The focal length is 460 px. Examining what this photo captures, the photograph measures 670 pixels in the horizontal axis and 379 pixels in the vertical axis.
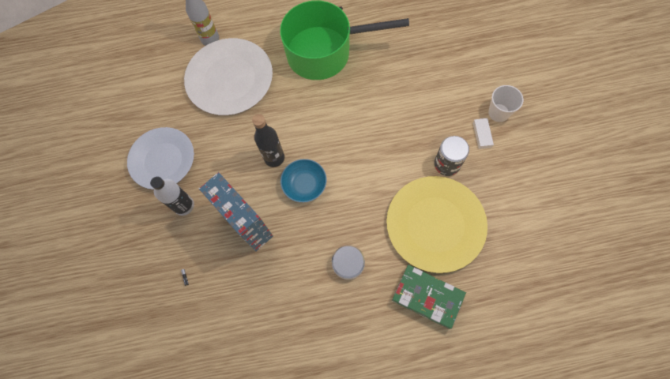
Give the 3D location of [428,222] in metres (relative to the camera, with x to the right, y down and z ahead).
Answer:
(0.250, 0.087, 1.235)

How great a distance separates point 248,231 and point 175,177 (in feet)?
1.160

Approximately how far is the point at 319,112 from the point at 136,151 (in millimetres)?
537

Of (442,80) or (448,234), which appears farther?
(442,80)

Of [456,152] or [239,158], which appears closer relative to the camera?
[456,152]

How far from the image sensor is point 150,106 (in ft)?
4.563

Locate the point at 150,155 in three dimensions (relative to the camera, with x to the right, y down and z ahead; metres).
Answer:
(-0.531, -0.099, 1.333)

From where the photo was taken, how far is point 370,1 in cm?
148.5

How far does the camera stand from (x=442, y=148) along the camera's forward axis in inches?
46.79

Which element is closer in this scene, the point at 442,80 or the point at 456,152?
the point at 456,152

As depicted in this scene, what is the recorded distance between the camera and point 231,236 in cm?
124.8

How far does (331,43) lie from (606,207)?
0.909 meters

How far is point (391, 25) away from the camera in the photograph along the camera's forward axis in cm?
129.2

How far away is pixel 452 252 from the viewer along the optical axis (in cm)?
120.3

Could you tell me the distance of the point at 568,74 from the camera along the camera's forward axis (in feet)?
4.489

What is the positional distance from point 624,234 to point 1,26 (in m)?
1.953

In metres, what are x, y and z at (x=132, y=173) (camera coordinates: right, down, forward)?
(-0.568, -0.045, 1.297)

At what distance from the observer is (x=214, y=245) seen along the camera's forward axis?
48.90 inches

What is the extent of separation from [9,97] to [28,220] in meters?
0.419

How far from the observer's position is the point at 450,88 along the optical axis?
1.369m

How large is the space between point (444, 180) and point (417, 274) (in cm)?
27.2
